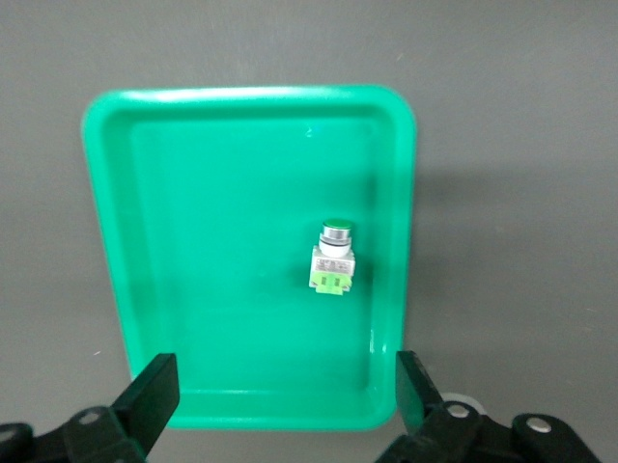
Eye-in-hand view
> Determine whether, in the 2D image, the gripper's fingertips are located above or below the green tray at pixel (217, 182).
below
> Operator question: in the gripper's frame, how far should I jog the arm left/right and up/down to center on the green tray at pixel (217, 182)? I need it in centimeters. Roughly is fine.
7 centimeters left, 9 centimeters up
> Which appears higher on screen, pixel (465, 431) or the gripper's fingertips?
the gripper's fingertips
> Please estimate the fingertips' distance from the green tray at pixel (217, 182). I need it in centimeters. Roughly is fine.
approximately 21 centimeters
